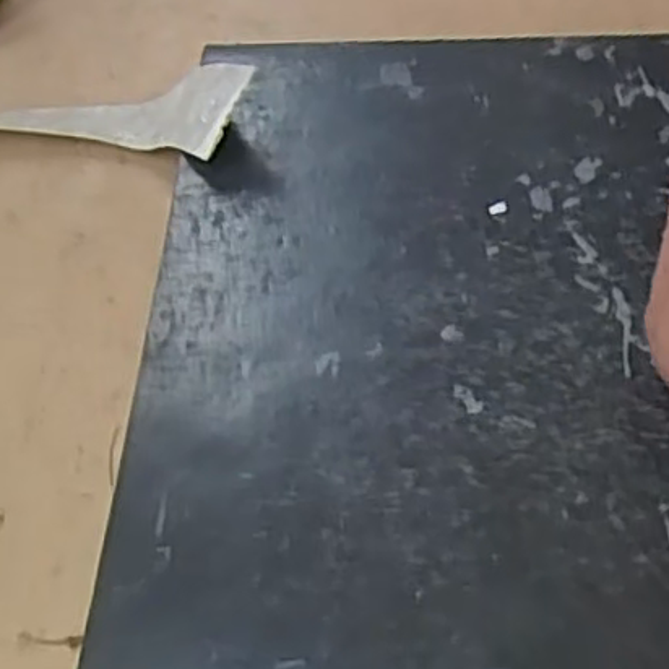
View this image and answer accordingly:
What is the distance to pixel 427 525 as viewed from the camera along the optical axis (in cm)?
23.8

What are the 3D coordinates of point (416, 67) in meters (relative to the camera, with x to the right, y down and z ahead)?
(0.026, -0.086, 0.310)

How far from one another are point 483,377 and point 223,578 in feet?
0.26

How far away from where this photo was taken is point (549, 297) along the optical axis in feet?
0.87

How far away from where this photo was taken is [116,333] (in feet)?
0.98

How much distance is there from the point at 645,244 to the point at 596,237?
1.3 cm

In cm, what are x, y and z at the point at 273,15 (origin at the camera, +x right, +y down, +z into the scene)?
(-2.3, -12.0, 36.1)

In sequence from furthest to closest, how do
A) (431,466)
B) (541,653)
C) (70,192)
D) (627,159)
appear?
(70,192) → (627,159) → (431,466) → (541,653)

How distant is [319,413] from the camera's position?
25.6 cm

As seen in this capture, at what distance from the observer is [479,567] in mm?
232

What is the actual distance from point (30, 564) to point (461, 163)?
16.2cm

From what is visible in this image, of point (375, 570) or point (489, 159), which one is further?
point (489, 159)

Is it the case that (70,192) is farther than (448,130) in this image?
Yes

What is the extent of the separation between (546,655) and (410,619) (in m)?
0.03

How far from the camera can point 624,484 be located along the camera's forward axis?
0.24 meters

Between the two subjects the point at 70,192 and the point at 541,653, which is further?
the point at 70,192

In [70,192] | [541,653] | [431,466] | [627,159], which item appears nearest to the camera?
[541,653]

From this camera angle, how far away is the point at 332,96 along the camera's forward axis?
0.31m

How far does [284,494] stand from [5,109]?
0.611ft

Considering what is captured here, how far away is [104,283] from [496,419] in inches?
5.21

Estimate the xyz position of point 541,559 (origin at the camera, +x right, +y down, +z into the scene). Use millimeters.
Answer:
(48, 51, 231)

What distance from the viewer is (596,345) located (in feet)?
0.84

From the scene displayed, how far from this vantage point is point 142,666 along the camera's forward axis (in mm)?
231
